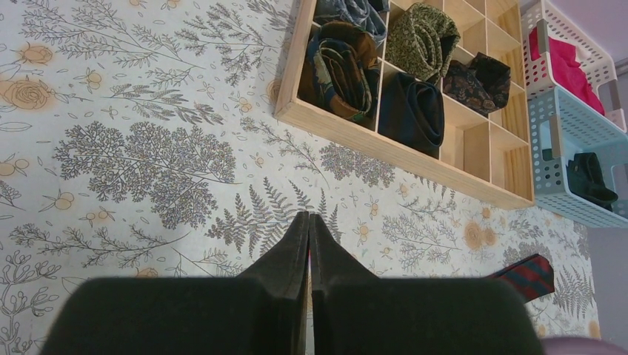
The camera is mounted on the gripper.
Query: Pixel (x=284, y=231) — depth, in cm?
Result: The camera is 35.1 centimetres from pixel (x=284, y=231).
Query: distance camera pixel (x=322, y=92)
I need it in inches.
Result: Roughly 13.6 inches.
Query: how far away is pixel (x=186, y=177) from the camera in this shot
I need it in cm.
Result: About 31.5 centimetres from the camera.
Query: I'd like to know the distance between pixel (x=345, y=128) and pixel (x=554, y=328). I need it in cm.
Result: approx 52.7 centimetres
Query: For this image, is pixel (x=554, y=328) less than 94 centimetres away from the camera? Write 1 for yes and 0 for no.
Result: 1
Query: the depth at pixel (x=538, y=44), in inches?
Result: Roughly 24.0 inches.
